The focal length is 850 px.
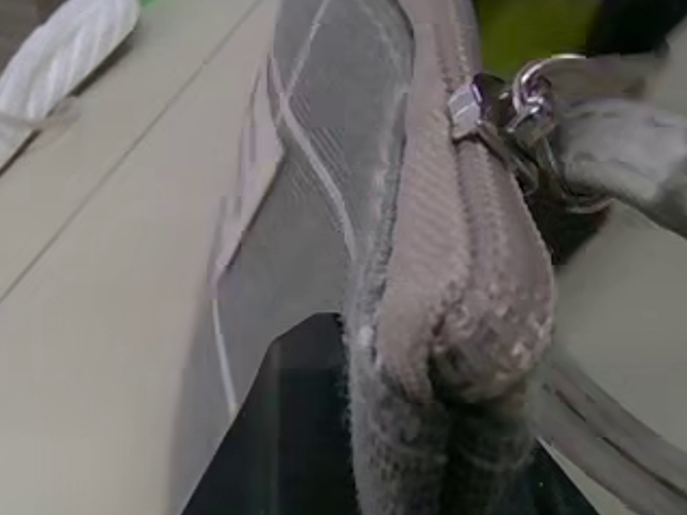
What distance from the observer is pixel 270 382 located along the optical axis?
7.4cm

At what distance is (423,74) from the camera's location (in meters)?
0.081

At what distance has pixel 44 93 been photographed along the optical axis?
44.9 centimetres

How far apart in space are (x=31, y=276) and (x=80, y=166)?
90 mm

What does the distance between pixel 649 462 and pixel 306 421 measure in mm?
31

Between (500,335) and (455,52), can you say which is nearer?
(500,335)

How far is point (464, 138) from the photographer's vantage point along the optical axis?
0.069 meters

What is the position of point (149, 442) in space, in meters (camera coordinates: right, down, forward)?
(-0.047, 0.045, 0.202)

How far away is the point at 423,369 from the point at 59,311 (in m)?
0.246

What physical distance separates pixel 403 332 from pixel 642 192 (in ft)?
0.070

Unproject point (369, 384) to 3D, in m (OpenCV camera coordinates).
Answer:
(0.002, 0.008, 0.057)

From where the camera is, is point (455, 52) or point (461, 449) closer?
point (461, 449)

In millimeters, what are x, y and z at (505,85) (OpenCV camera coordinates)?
(14, -15, 74)

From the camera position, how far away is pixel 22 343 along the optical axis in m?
0.271

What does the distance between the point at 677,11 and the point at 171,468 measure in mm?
138

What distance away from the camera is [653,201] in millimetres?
62

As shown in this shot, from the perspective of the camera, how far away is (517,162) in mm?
69

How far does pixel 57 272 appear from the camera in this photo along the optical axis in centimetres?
30.5

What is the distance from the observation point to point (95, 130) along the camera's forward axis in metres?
0.416

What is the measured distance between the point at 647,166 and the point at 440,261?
0.017 m
